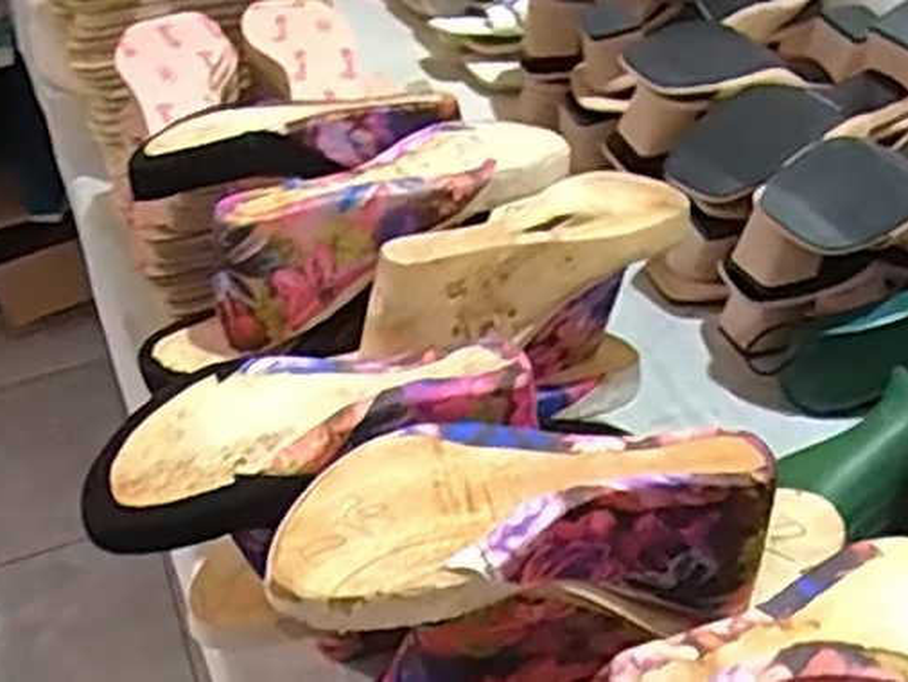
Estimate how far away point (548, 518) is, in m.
0.398
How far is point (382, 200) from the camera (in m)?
0.582
